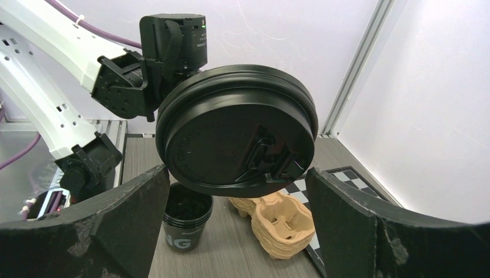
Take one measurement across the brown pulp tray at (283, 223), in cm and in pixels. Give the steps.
True size ~ 11.1 cm
Edges: (253, 232), (298, 200)
Size in pixels = sqrt((298 - 253)**2 + (232 - 200)**2) = 55 px
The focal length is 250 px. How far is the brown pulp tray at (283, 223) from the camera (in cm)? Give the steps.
Depth = focal length * true size / size in pixels = 250 * 11.1 / 55 = 50.5 cm
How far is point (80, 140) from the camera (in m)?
0.399
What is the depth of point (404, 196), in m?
0.693
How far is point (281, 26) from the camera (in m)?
0.704
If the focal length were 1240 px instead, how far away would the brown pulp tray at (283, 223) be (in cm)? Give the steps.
Depth = focal length * true size / size in pixels = 1240 * 11.1 / 55 = 250.3 cm
